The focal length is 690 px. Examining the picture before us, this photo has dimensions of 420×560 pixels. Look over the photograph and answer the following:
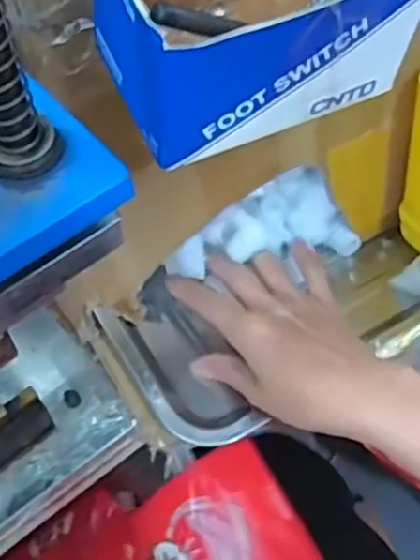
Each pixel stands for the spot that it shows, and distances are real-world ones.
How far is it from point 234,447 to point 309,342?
174mm

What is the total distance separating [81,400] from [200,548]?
160 mm

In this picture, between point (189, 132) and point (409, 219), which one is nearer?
point (189, 132)

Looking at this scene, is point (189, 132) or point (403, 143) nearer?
point (189, 132)

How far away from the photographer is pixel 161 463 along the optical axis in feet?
1.85

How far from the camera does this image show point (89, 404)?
0.46m

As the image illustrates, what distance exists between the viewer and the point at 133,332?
479mm

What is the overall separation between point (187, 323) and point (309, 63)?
10.00 inches

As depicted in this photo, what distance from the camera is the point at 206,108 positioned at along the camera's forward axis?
10.88 inches

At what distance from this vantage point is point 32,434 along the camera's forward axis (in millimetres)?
438

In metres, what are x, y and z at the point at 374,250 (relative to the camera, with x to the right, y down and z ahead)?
(0.125, -0.022, 0.531)

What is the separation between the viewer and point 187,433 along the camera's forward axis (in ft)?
1.44

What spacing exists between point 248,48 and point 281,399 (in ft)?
0.72

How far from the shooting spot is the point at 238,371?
434mm

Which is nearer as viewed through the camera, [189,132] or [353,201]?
[189,132]

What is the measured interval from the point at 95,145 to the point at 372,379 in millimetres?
208

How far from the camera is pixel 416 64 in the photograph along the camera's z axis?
449mm

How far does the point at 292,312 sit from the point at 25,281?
0.18m

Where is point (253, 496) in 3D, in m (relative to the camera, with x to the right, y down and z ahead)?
(0.033, 0.169, 0.535)

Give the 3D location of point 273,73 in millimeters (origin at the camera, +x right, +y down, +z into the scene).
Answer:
(24, -81, 271)

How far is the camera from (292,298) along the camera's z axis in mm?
439
